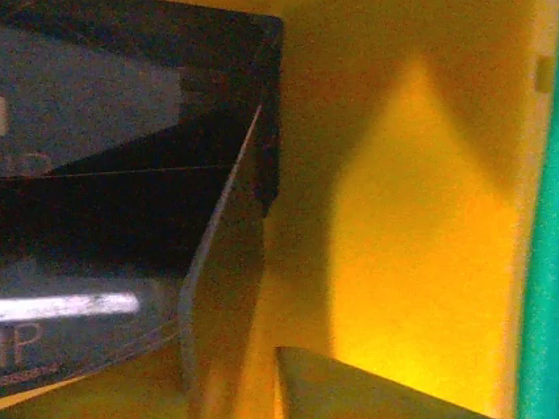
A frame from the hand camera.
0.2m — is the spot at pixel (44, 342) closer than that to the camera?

yes

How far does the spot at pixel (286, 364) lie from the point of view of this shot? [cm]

8.2cm

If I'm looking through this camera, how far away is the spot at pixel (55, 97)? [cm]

11.0cm

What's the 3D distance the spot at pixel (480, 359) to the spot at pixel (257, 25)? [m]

0.098m

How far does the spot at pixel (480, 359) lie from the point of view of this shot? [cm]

10.7cm

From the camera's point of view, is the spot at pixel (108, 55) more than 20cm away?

no

